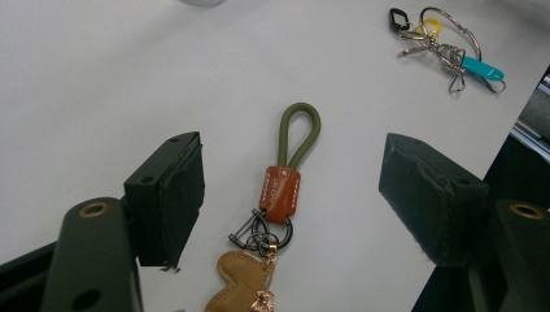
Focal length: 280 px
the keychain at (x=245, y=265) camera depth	17.4 centimetres
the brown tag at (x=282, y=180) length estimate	3.9 centimetres
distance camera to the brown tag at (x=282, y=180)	19.8 centimetres
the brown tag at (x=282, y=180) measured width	2.3 centimetres
